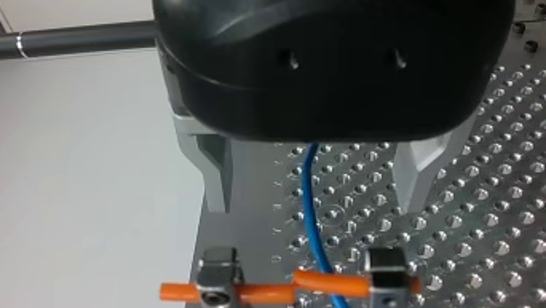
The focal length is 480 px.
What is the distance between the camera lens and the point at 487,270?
253 millimetres

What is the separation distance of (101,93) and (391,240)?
0.992ft

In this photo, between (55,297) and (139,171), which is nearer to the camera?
(55,297)

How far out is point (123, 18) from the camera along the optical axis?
1741 millimetres

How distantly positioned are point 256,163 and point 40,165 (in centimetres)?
17.4

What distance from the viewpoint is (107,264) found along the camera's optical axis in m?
0.298

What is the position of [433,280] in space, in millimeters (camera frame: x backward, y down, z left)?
(-254, 67, -85)

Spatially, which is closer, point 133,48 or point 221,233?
point 221,233

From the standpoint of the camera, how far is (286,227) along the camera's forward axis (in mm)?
290

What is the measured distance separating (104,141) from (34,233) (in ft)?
0.317

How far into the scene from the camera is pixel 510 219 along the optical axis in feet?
0.905

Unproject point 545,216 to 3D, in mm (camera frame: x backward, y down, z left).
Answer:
(-275, 36, -155)

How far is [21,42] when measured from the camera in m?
0.570

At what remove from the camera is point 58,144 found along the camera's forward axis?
0.399 meters

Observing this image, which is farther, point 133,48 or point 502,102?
point 133,48

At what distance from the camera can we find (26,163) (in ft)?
1.259

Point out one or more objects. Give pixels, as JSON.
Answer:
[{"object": "blue cable", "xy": [312, 211]}]

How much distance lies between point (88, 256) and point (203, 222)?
0.076 meters
